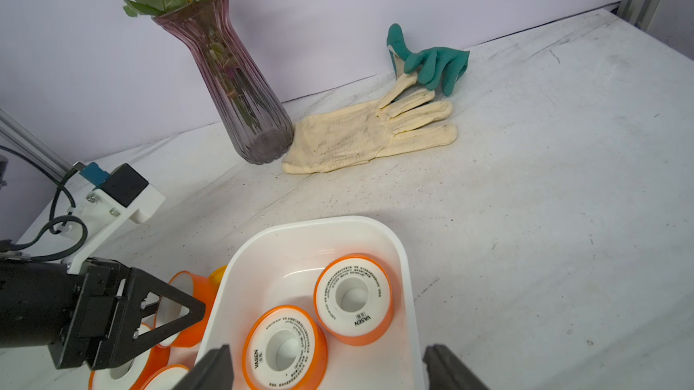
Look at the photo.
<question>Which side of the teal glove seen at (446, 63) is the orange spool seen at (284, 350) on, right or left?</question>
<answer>Left.</answer>
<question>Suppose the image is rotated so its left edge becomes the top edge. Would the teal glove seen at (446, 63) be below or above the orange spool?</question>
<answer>Below.</answer>
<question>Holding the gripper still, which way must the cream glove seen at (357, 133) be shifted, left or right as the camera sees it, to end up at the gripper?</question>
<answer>Left.</answer>
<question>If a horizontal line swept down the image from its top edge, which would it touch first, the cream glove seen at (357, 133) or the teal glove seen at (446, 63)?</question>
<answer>The teal glove.</answer>
